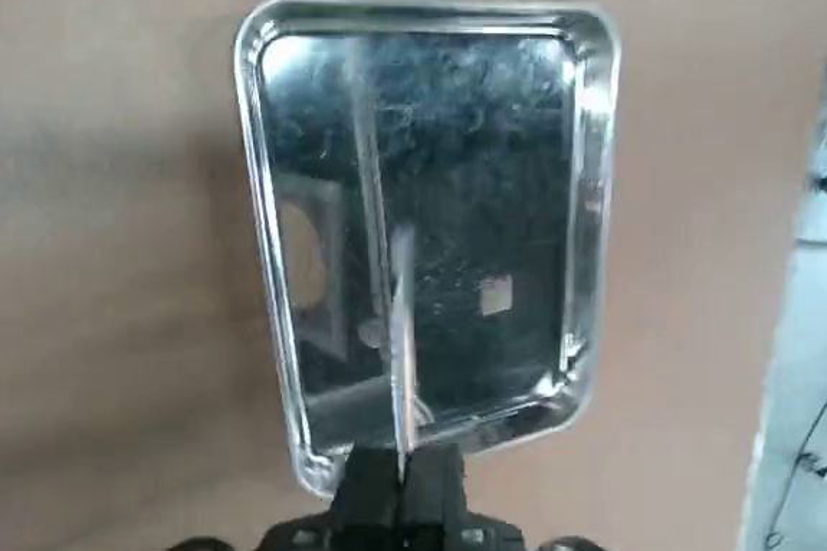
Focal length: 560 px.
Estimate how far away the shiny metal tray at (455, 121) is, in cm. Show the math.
Actual size ≈ 23.7 cm
Edges: (417, 421), (427, 1)
Size in pixels = √((427 − 417)² + (421 − 1)²) = 420 px
Distance from the camera = focal length × actual size / size in pixels = 560 × 23.7 / 420 = 31.6 cm
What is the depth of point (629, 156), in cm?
35.8
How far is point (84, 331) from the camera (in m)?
0.260
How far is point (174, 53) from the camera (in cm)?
24.0
